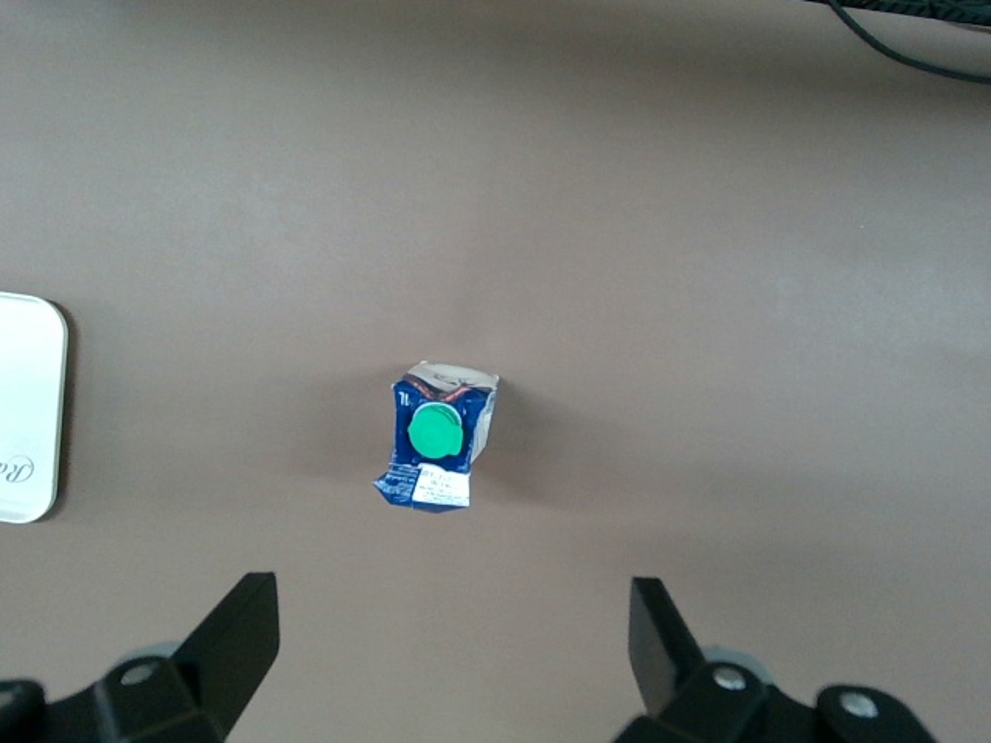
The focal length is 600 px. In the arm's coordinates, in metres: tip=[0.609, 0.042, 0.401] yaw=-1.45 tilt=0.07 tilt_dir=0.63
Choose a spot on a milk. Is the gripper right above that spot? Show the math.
Milk: pixel (437, 440)
Where the gripper would land: (498, 413)
Gap right in the image ≈ -0.032 m
Gap up in the image ≈ 0.009 m (measured parallel to the ground, though from here the point appears below the landing spot)
Image right, in the arm's axes = (cos(yaw), sin(yaw)) = (cos(-1.45), sin(-1.45)) = (0.121, -0.993)
Image up, in the arm's axes = (-sin(yaw), cos(yaw)) = (0.993, 0.121)
Move = gap right * image right + gap up * image up = -0.032 * (0.121, -0.993) + 0.009 * (0.993, 0.121) = (0.005, 0.033) m
Goal = tip + move = (0.609, 0.042) + (0.005, 0.033) = (0.614, 0.075) m
Length of the move = sqrt(0.005^2 + 0.033^2) = 0.033 m
Lined up (within 0.02 m)? 0.033 >= 0.02, so no
